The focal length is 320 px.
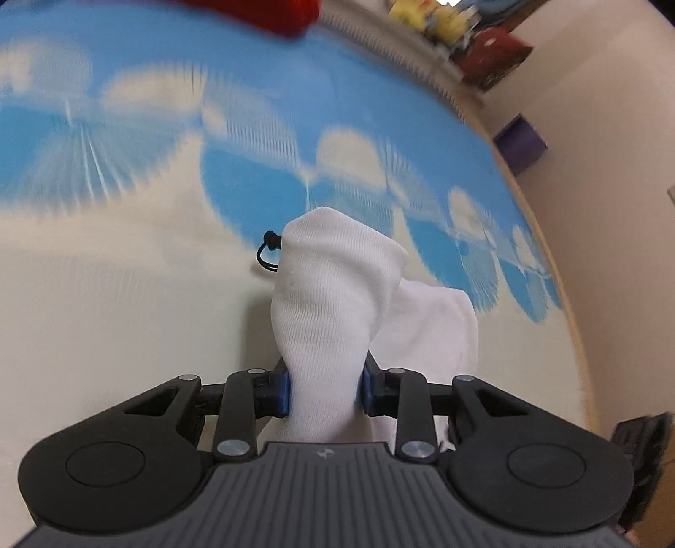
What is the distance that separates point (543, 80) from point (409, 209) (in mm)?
1291

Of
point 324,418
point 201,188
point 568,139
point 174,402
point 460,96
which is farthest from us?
point 460,96

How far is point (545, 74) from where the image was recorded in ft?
3.154

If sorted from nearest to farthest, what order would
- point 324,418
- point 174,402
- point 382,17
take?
1. point 174,402
2. point 324,418
3. point 382,17

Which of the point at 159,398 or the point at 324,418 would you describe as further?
the point at 324,418

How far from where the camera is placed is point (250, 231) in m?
0.292

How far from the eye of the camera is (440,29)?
37.49 inches

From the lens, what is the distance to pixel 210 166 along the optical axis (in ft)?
0.982

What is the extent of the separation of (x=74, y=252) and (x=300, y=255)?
0.189 meters

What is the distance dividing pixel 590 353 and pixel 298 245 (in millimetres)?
1257

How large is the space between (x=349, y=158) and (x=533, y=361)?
0.496 meters

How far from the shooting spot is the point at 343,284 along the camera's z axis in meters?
0.143

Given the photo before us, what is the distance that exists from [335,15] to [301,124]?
0.846 meters

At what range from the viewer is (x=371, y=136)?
0.526m

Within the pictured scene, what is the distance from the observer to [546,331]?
23.73 inches

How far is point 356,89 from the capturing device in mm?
608

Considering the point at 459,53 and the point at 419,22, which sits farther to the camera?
the point at 459,53

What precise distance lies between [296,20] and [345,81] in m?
0.190

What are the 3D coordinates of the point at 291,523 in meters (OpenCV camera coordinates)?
(-0.006, 0.040, 0.040)

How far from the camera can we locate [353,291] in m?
0.143

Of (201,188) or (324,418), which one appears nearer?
(324,418)

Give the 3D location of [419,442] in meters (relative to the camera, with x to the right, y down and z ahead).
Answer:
(0.020, 0.036, 0.062)

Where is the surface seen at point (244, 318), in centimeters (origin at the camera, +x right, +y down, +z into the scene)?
(-7.0, 3.0, 24.8)
